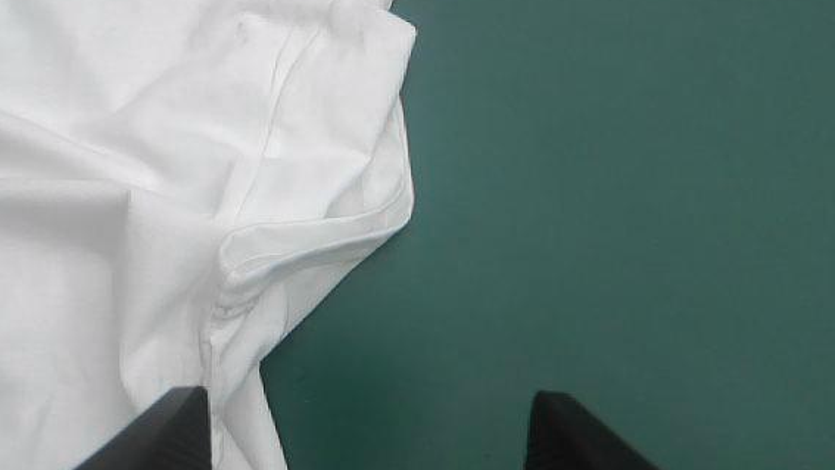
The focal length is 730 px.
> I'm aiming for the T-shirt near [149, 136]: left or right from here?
left
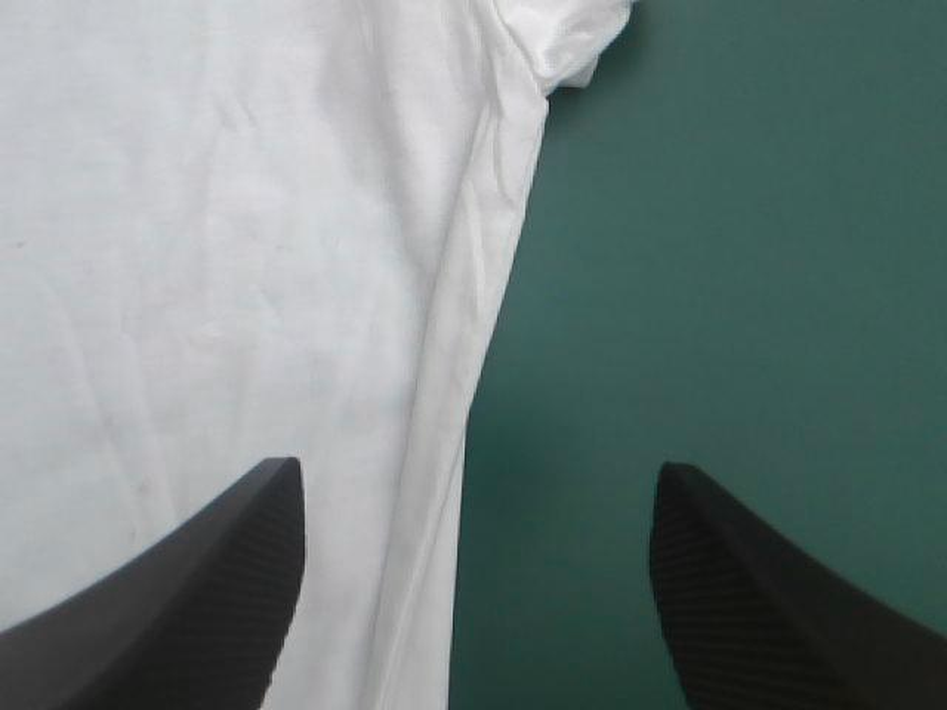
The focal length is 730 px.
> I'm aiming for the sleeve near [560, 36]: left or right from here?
right
